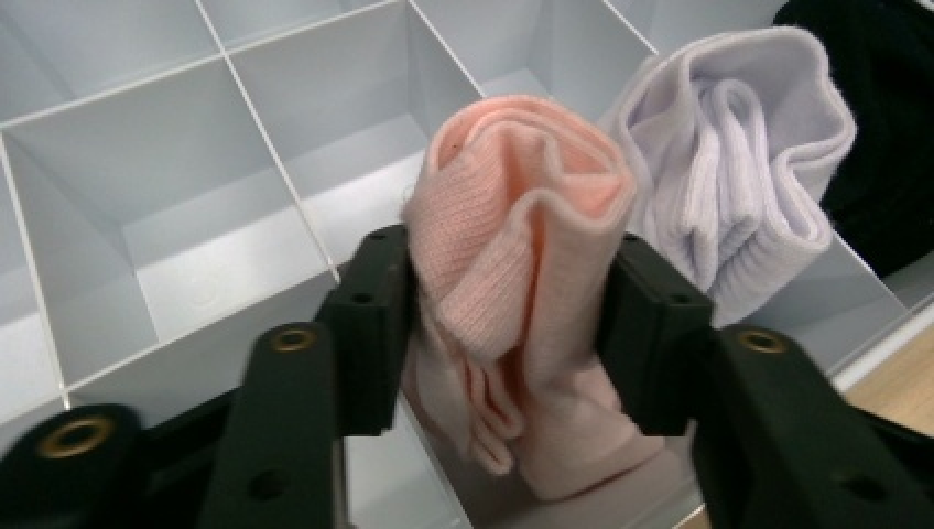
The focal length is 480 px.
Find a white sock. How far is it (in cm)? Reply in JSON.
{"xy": [739, 142], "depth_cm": 11.3}
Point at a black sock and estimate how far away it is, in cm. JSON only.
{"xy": [871, 131], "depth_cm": 12.1}
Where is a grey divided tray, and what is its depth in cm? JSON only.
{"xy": [133, 166], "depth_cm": 15.7}
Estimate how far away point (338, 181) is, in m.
0.190
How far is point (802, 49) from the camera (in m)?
0.109
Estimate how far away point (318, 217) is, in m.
0.184
